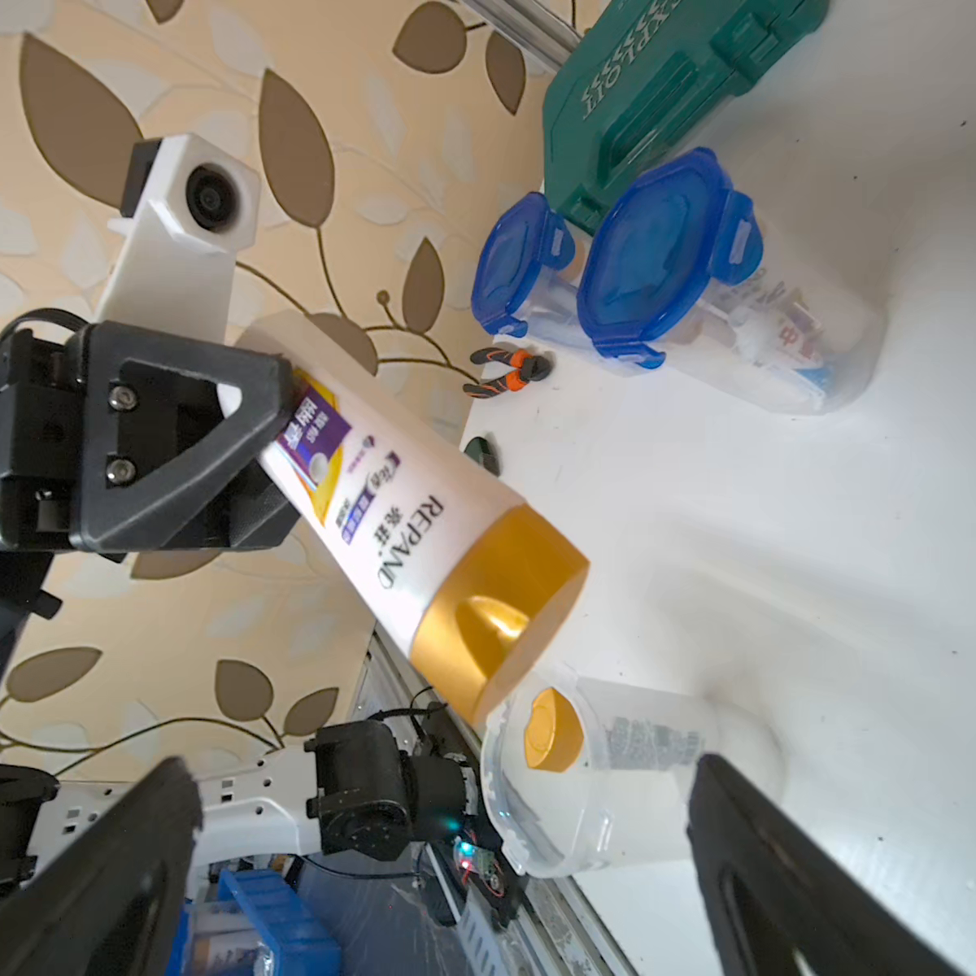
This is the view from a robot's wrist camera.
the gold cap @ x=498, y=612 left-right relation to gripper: Right.
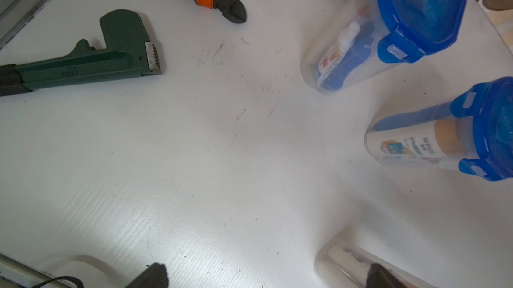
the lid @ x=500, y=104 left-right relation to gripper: Right.
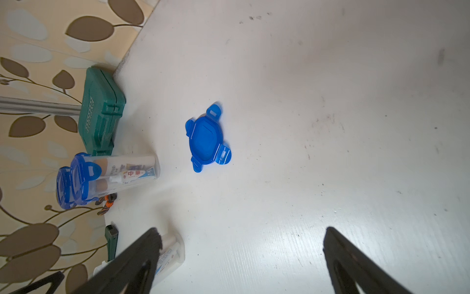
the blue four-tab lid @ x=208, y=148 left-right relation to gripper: Left.
